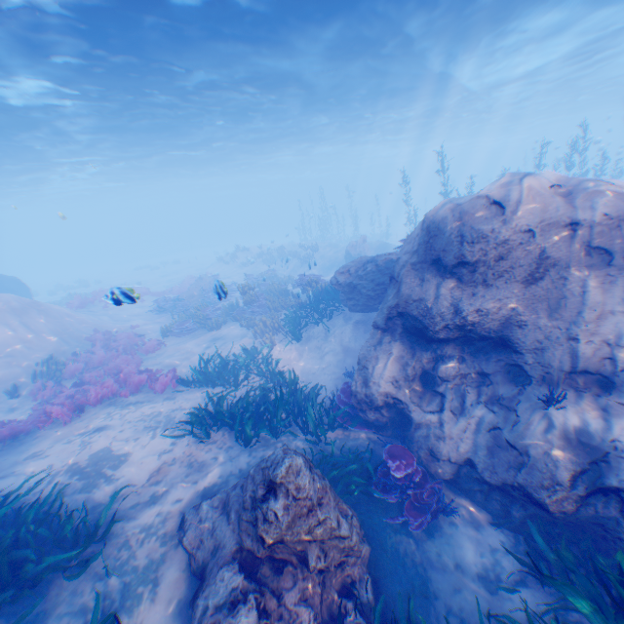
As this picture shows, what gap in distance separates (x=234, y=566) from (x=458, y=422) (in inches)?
198

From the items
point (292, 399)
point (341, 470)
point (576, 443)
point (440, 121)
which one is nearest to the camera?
point (576, 443)

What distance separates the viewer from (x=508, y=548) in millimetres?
5691

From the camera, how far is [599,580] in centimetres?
437

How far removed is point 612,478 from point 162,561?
24.8 feet

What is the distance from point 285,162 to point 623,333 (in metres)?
51.5

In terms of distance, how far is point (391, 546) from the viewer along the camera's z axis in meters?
5.95

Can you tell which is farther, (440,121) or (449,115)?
(440,121)

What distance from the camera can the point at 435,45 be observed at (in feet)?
54.2

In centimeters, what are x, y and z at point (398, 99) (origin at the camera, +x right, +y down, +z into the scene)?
(700, -1722, 2533)

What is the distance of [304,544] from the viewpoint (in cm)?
468

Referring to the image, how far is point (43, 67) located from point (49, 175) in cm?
2681

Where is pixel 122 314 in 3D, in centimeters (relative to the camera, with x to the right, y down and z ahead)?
(-1315, 17, 2164)

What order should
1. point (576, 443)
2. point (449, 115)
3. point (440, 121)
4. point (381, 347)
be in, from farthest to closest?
1. point (440, 121)
2. point (449, 115)
3. point (381, 347)
4. point (576, 443)

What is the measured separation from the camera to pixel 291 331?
1388 cm

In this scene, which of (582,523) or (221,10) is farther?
(221,10)

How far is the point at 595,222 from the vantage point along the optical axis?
586 centimetres

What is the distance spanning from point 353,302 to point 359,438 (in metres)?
5.29

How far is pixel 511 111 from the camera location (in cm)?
3684

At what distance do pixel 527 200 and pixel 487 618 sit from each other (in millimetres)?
7068

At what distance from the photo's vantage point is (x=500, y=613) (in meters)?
4.30

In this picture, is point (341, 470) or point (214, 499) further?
point (341, 470)

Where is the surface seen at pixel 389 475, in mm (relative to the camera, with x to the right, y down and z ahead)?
(1646, 3468, 6625)
